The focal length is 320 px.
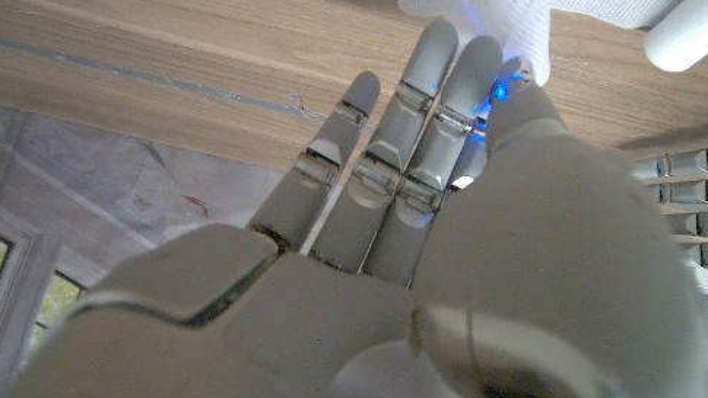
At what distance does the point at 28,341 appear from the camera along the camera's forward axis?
0.59 metres

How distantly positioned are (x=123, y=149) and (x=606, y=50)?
0.71 m

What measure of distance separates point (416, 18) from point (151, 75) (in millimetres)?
301

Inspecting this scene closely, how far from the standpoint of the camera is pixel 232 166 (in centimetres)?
61.9

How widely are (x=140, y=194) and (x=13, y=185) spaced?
0.21 metres

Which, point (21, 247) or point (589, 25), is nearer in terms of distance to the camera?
point (589, 25)

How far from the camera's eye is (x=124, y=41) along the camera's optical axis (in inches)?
12.46

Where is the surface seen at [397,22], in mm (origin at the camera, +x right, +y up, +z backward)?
(28, 101, -199)

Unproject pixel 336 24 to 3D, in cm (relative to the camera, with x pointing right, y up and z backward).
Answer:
(-1.0, 10.6, -21.6)

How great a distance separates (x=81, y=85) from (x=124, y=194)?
0.21 meters

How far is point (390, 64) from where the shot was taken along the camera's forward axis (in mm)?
239

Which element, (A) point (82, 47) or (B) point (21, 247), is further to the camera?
(B) point (21, 247)

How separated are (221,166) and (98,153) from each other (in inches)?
8.16

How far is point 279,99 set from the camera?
344 mm

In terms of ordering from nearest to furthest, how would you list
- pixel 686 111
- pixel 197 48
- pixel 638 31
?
pixel 638 31 → pixel 686 111 → pixel 197 48

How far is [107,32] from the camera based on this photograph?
0.31 meters

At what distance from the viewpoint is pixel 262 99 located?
13.94 inches

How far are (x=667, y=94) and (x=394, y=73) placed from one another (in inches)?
7.28

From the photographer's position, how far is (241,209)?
60.4 cm

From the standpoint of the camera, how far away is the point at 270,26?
9.40 inches

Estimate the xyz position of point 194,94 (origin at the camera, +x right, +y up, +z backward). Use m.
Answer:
(-0.171, 0.107, -0.385)

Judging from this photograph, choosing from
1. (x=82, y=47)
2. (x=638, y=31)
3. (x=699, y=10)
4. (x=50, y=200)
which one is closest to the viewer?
(x=699, y=10)

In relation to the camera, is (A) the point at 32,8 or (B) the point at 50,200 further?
(B) the point at 50,200
